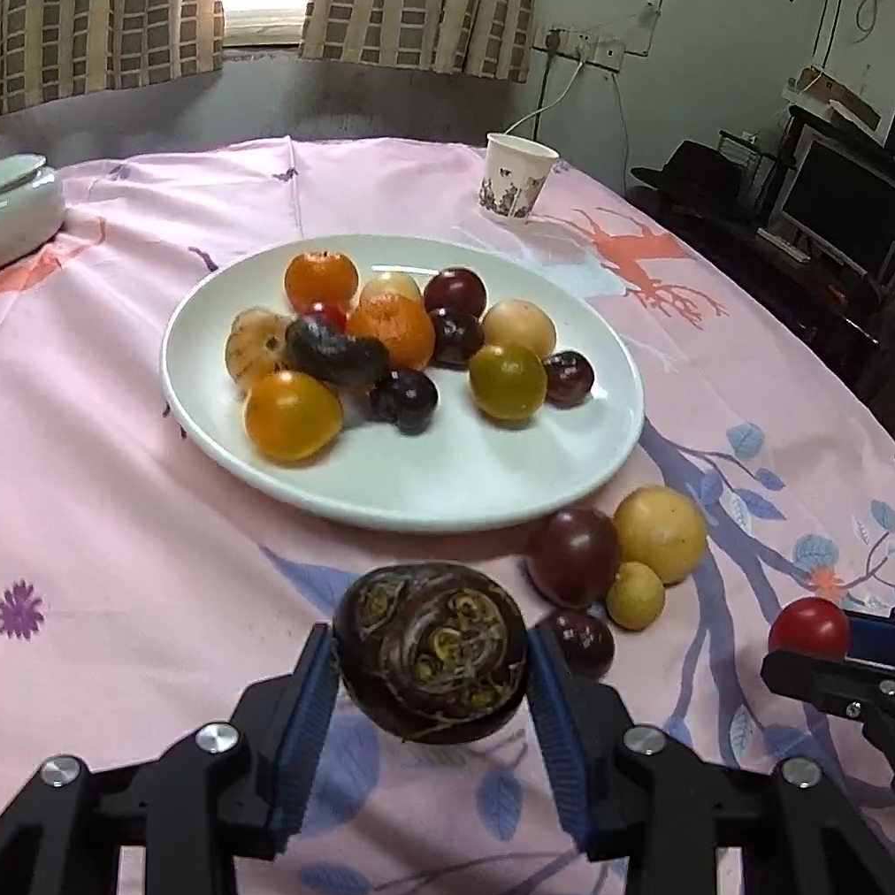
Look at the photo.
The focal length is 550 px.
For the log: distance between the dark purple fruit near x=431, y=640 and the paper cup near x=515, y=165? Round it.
approx. 19 inches
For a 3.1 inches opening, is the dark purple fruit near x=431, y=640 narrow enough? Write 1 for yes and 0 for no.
1
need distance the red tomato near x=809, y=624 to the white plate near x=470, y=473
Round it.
approx. 6 inches
